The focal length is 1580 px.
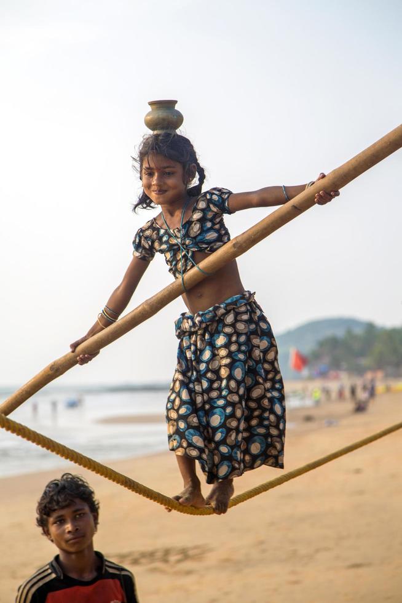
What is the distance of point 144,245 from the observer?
264 inches

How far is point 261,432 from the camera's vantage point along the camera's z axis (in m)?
6.40

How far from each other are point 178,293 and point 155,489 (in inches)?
1165

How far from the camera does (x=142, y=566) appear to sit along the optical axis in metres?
24.1

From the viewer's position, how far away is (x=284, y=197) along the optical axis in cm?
581

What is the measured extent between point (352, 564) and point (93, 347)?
15.6m

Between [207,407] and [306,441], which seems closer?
[207,407]

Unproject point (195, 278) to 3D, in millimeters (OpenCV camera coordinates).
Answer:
(-22, -86, 5898)

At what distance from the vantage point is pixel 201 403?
6316 mm

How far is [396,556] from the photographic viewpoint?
69.4ft

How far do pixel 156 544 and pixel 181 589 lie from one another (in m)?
4.92

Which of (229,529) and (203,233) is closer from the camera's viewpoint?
(203,233)

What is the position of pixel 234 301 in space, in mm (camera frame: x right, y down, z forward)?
(133, 1, 6270)

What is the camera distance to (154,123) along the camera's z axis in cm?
621

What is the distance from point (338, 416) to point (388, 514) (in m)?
52.8

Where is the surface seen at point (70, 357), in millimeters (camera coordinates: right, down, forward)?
(-530, 228, 6414)

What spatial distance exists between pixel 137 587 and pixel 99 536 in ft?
21.7

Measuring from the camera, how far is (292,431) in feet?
207

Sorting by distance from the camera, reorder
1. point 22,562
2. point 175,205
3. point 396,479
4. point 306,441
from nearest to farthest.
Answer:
point 175,205 < point 22,562 < point 396,479 < point 306,441

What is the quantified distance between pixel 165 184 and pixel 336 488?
2559 centimetres

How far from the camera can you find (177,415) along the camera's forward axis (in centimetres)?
630

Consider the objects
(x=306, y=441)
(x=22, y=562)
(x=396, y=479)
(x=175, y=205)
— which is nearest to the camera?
(x=175, y=205)
